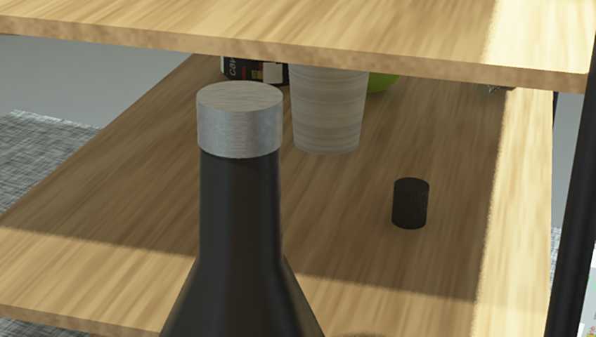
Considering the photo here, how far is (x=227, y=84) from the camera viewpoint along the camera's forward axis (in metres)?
0.318

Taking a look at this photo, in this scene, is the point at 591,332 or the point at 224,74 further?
the point at 224,74

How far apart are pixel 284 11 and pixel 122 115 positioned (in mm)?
307

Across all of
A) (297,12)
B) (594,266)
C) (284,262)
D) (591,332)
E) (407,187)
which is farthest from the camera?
(594,266)

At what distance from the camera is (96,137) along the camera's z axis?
2.063 ft

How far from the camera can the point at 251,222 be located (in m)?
0.314

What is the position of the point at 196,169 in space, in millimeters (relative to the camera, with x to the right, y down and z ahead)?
(-67, 1, 586)

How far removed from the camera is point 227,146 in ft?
0.989

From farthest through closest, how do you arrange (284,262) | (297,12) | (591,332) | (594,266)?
(594,266) → (591,332) → (297,12) → (284,262)

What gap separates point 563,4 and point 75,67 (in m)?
2.981

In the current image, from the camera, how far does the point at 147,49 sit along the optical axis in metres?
3.434

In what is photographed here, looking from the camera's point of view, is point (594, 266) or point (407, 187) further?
point (594, 266)

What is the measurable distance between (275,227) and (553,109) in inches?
19.97

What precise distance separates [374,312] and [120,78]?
2.794m

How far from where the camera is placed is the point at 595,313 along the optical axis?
2.141 ft

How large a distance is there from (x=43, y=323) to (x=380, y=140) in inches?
11.19

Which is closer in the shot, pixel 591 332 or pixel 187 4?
pixel 187 4

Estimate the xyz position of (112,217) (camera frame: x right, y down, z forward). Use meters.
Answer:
(-0.109, 0.029, 0.525)

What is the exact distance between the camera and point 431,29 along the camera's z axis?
0.369 meters

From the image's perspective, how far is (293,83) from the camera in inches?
23.62

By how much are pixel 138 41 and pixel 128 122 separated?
0.299m

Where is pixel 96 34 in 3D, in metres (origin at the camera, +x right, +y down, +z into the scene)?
(-0.083, -0.055, 0.366)

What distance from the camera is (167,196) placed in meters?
0.550
